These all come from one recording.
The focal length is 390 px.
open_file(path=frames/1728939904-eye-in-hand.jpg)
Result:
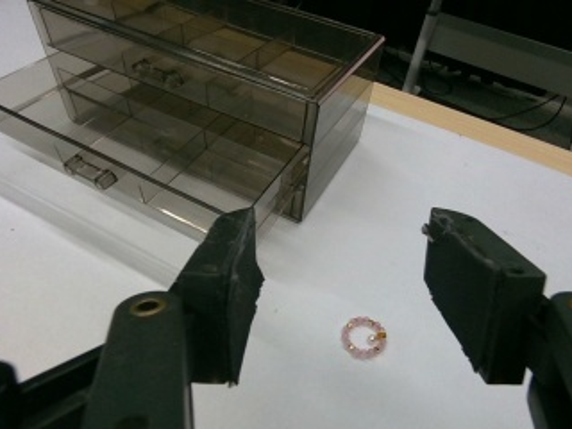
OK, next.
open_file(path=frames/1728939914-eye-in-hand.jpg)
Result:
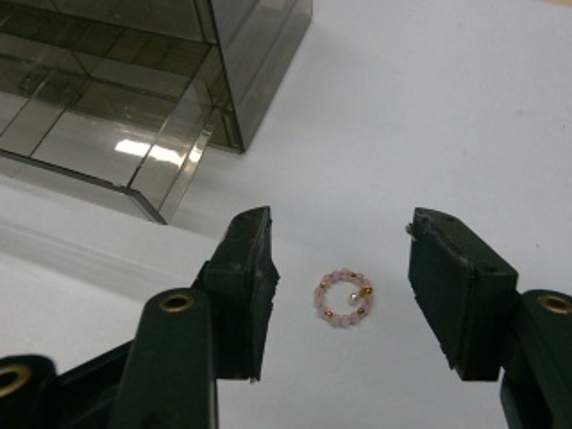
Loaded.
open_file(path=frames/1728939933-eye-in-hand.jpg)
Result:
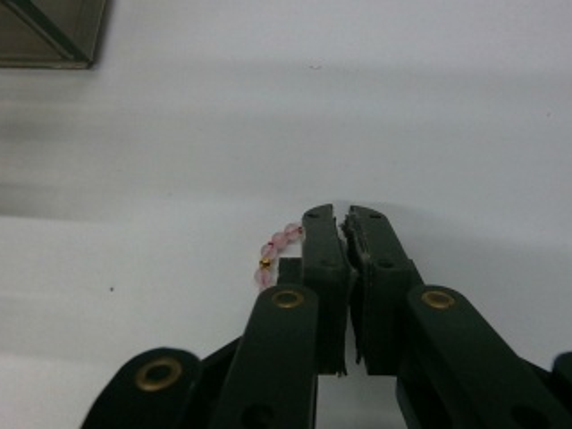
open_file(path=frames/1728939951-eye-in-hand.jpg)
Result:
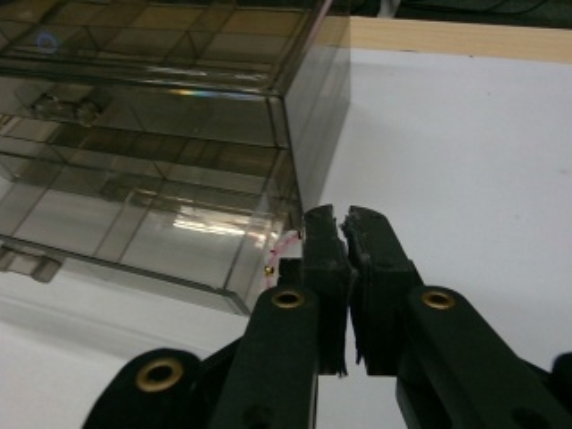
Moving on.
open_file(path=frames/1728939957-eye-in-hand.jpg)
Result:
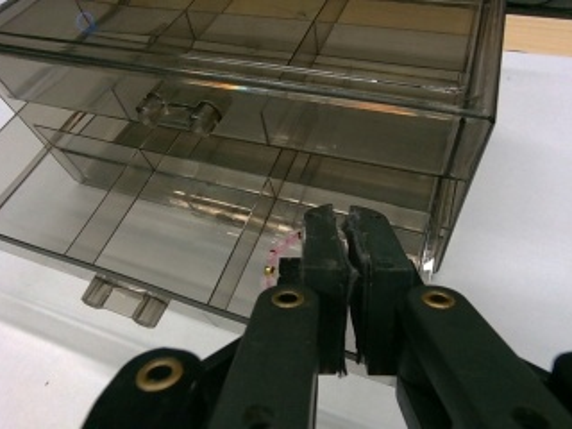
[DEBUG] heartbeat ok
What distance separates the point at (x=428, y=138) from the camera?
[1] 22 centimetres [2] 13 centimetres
2

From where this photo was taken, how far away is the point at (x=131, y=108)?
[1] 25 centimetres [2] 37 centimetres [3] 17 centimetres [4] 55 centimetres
3

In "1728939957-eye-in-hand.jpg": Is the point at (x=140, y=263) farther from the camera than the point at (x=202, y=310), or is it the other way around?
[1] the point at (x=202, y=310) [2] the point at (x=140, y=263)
2

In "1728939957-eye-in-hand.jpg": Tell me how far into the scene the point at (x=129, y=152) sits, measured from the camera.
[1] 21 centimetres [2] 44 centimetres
1

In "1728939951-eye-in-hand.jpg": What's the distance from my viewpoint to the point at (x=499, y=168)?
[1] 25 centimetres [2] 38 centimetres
1

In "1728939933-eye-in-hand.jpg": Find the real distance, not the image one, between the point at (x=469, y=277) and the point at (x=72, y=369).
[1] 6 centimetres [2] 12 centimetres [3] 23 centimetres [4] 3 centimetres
2

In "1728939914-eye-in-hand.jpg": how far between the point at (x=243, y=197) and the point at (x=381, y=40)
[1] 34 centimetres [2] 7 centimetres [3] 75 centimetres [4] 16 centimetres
4

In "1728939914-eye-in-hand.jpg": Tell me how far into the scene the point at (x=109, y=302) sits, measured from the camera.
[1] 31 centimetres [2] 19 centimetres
2

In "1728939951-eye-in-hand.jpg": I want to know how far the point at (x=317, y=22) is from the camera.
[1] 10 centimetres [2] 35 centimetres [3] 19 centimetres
3

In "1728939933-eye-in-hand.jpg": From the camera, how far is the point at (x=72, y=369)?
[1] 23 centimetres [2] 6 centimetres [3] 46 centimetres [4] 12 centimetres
4

